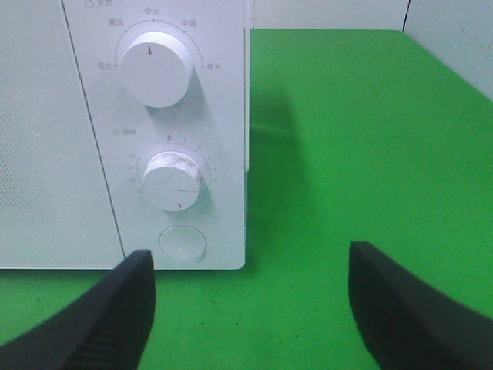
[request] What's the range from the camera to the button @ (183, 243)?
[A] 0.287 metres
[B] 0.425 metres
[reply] [A] 0.287 metres
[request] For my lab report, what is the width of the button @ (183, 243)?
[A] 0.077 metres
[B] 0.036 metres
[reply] [B] 0.036 metres
